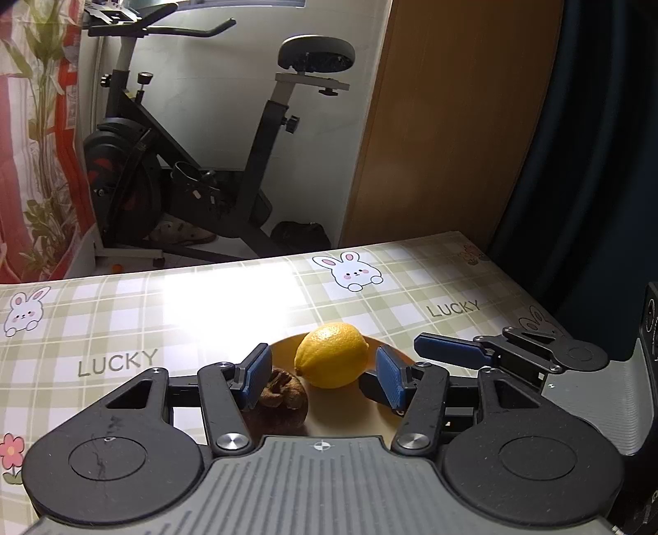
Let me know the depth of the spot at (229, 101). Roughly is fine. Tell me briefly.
About 1.01 m from the camera.
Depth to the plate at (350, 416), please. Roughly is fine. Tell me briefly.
Around 0.25 m.
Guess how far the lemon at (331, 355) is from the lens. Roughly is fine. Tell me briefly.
0.24 m from the camera.
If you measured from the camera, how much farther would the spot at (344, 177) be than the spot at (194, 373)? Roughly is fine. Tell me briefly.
About 0.98 m.
